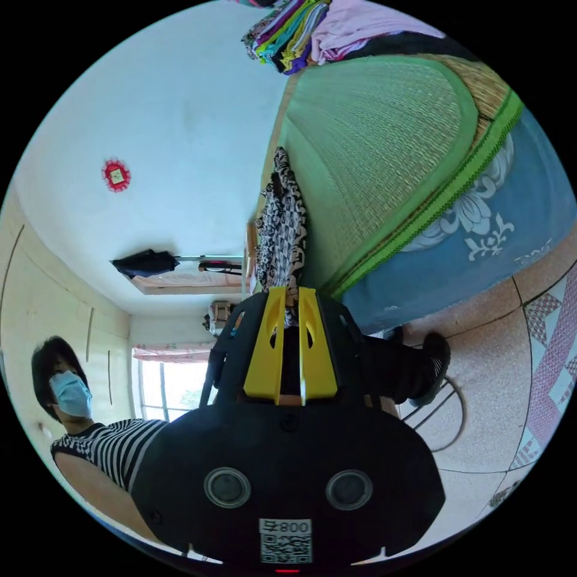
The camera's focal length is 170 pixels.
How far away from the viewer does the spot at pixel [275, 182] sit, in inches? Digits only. 22.5
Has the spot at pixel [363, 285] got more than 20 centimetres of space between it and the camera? Yes
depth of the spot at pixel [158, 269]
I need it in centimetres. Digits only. 174.8
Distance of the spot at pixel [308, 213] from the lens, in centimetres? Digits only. 38.8
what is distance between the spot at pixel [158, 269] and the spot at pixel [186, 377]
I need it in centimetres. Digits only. 330.2
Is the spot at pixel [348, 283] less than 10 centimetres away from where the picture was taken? No
